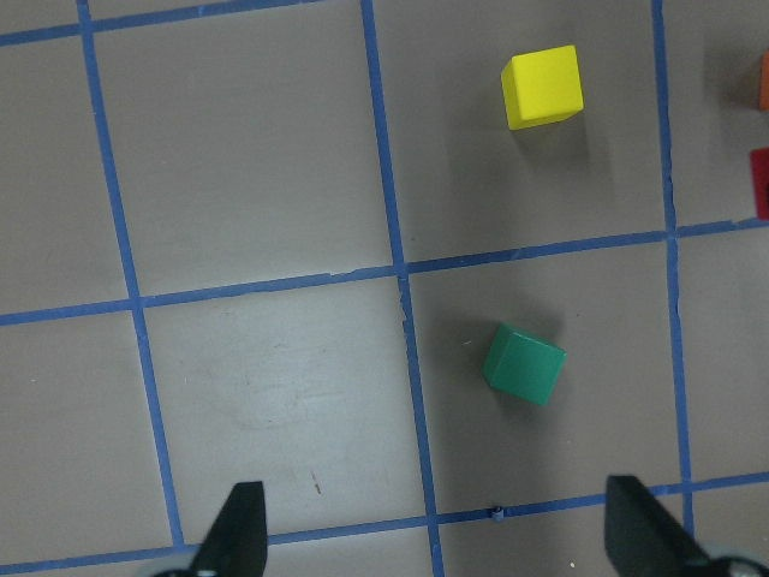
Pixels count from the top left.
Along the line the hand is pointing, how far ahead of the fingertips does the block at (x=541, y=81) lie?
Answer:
292 millimeters
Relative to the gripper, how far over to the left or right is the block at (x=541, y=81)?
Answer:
Right 103 millimeters
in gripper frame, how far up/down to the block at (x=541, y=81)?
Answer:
Up 187 millimeters
